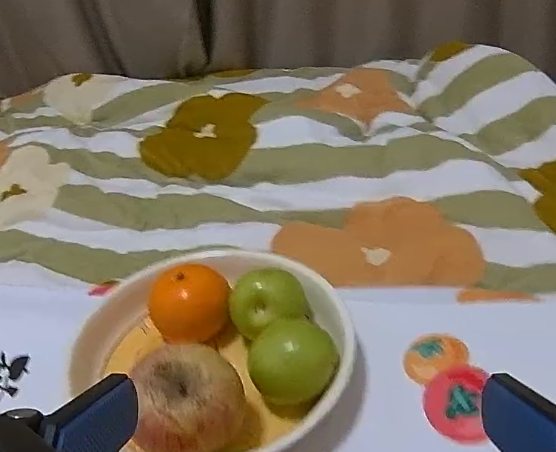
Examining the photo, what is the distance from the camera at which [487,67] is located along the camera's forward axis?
1.031 meters

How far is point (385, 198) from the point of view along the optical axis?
83.0 centimetres

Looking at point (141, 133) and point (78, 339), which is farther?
point (141, 133)

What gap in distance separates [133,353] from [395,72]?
103.0 centimetres

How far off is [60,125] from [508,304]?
1.159 metres

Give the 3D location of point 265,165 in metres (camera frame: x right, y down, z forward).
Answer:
(-0.021, -0.102, 0.926)

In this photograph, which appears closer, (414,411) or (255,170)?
(414,411)

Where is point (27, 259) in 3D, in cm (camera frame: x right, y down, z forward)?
(-42.1, 5.3, 85.7)

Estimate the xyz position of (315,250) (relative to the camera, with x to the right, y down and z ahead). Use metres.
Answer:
(0.051, 0.033, 0.765)

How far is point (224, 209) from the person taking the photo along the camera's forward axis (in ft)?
2.896

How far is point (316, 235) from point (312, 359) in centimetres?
47.6

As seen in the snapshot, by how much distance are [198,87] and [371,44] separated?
467 mm

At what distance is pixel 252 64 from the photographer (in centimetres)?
140.7

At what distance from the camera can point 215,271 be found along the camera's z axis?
1.323 feet

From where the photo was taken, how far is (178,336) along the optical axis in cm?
38.3

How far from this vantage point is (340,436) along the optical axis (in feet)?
1.081

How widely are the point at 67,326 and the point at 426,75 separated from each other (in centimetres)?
98.5

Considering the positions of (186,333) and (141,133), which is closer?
(186,333)

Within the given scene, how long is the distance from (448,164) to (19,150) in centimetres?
88.3

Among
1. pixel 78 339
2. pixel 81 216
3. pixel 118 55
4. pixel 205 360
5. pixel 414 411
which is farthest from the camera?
pixel 118 55

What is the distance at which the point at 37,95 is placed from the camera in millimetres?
1444

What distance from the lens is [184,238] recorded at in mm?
839

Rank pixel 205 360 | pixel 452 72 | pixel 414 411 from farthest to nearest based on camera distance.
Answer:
pixel 452 72 > pixel 414 411 > pixel 205 360
